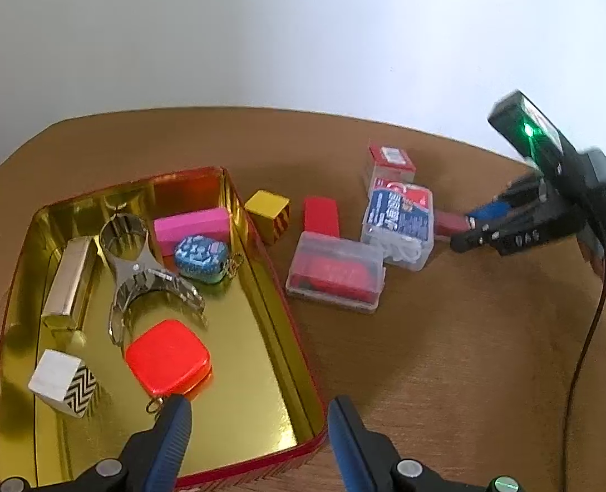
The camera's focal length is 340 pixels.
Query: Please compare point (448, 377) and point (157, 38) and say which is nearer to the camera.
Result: Point (448, 377) is the nearer one.
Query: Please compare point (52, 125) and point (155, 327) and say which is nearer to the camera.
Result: Point (155, 327) is the nearer one.
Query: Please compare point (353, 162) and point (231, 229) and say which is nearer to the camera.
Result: Point (231, 229) is the nearer one.
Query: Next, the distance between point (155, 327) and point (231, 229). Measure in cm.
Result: ~9.8 cm
